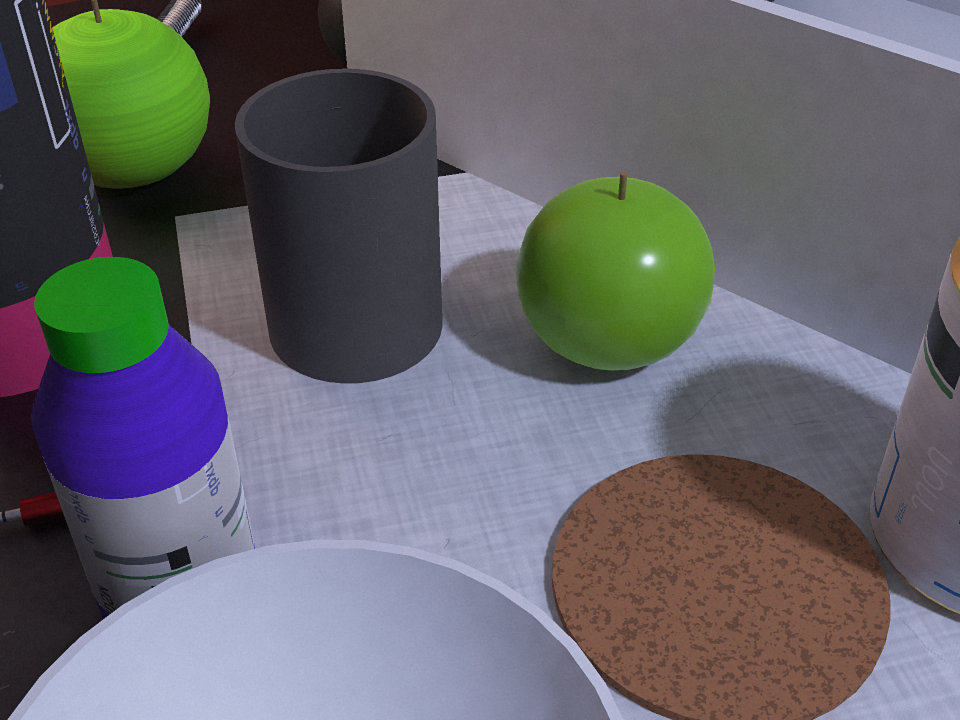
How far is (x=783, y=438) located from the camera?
16.46 inches

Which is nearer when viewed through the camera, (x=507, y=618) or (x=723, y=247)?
(x=507, y=618)

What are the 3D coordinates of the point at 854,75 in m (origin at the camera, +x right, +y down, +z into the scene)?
(0.125, -0.095, 0.393)

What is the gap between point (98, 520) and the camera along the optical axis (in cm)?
31.1

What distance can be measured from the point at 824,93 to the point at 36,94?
264 mm

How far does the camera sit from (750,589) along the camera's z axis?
36.4 centimetres

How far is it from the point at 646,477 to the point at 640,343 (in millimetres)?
47

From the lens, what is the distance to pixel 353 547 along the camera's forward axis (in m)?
0.322

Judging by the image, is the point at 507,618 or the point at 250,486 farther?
the point at 250,486

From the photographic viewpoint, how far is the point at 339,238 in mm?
395

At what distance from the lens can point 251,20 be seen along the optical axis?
664mm

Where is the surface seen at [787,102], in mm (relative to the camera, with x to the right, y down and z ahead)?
(109, -91, 416)

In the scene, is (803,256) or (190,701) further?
(803,256)

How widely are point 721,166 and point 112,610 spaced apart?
0.270 m

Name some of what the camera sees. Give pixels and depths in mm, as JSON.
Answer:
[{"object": "bottle", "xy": [133, 433], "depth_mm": 295}]

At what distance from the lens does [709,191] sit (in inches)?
18.09

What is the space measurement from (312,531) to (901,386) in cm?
22.3

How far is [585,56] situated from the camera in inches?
18.28
